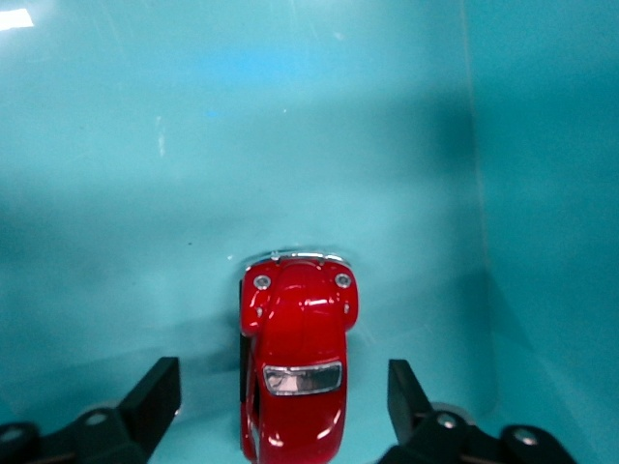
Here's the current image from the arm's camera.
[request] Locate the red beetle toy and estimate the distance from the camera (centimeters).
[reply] (295, 378), 14.0 centimetres
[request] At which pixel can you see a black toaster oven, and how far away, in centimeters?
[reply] Black toaster oven not visible.
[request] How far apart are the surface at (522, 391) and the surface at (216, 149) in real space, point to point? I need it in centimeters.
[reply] 19.0
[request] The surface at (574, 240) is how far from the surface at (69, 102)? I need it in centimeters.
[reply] 17.9
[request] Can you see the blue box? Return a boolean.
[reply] True
